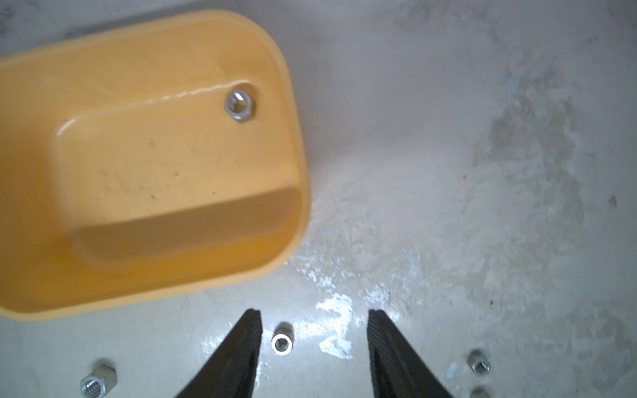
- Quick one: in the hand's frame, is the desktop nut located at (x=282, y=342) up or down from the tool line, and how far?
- down by 12.8 cm
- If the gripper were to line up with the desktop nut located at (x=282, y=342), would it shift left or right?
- left
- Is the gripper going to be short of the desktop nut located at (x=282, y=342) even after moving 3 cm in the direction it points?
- yes
